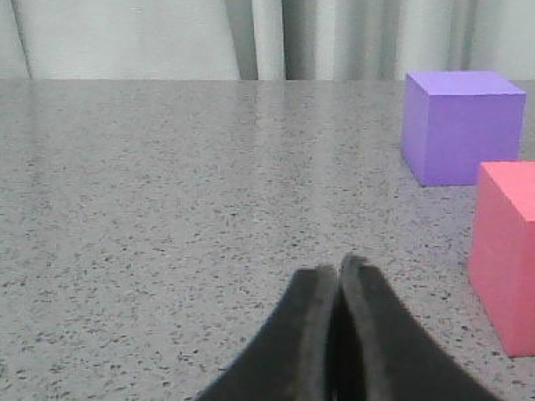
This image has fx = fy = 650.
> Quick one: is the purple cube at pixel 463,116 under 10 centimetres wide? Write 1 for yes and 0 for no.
1
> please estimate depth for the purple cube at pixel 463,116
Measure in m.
about 0.397 metres
